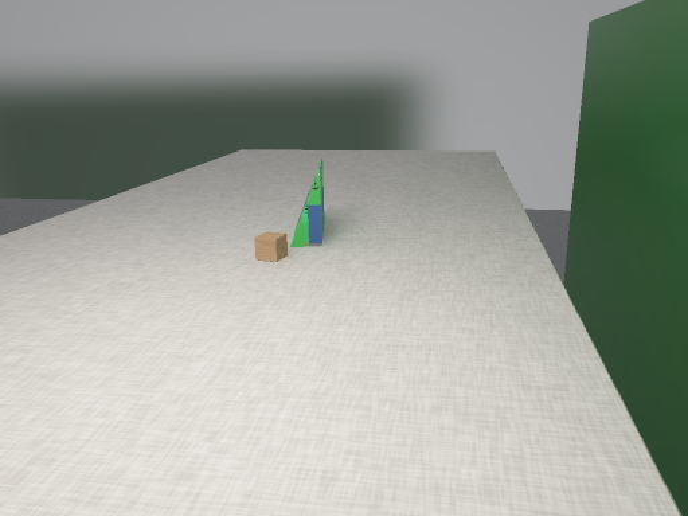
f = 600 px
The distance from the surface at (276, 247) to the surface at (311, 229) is 2.8 in.
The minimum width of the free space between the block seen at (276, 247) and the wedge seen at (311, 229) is 1.3 in.
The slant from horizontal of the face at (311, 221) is 90 deg.
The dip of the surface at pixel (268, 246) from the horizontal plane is 89 deg.
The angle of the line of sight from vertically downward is 73 deg.
